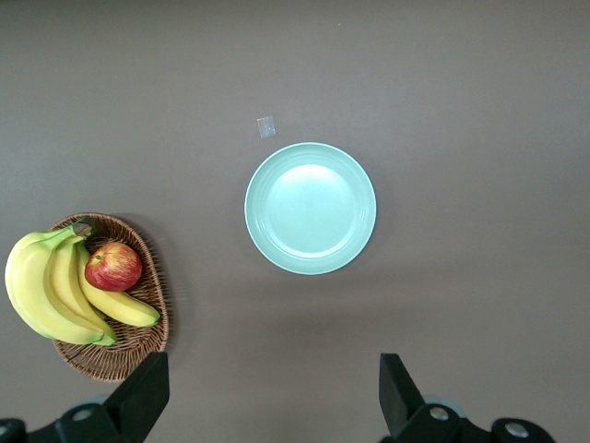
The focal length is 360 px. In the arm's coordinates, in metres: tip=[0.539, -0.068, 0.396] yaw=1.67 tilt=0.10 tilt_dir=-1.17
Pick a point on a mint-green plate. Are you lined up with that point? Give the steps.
Mint-green plate: pixel (310, 207)
Spot straight below the gripper: (315, 235)
Offset right in the image ≈ -0.008 m
Offset up in the image ≈ 0.045 m
Image right, in the arm's axes = (cos(yaw), sin(yaw)) = (cos(1.67), sin(1.67)) = (-0.099, 0.995)
Image up, in the arm's axes = (-sin(yaw), cos(yaw)) = (-0.995, -0.099)
Move = offset right × image right + offset up × image up = -0.008 × (-0.099, 0.995) + 0.045 × (-0.995, -0.099) = (-0.044, -0.012) m
New position = tip + move = (0.539, -0.068) + (-0.044, -0.012) = (0.495, -0.080) m
Length of the move = √((-0.044)² + (-0.012)²) = 0.046 m
Lined up (within 0.02 m)? 0.046 ≥ 0.02, so no
